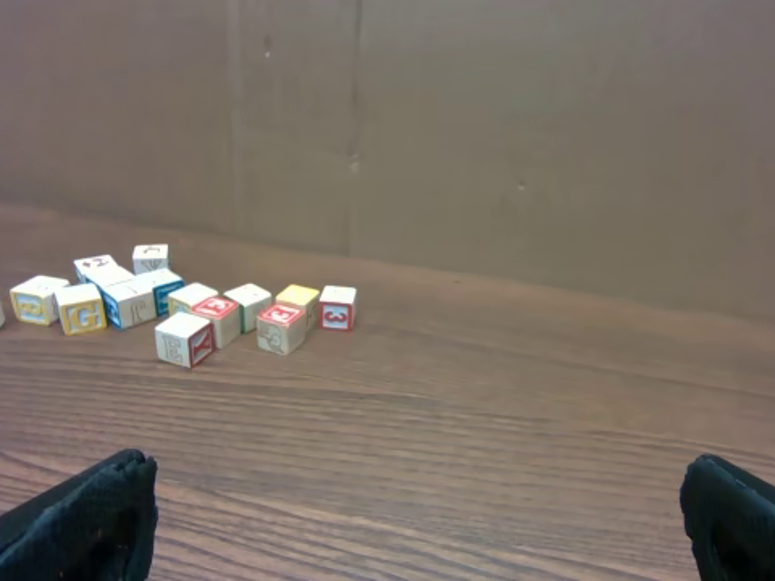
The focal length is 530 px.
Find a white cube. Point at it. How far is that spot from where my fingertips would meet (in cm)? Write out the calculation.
Where the fingertips would meet: pixel (431, 480), depth ≈ 9.5 cm
White cube: pixel (184, 336), depth ≈ 39.6 cm
Forward = object depth − fingertip depth = 39.6 − 9.5 = 30.1 cm
Right of the fingertips ≈ -18.8 cm
Down from the fingertips ≈ 0.2 cm
Straight-line distance = √(forward² + right² + down²) = √(30.1² + (-18.8)² + 0.2²) = 35.5 cm
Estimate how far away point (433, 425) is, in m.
0.379
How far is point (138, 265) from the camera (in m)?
0.506
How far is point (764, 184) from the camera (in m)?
0.547
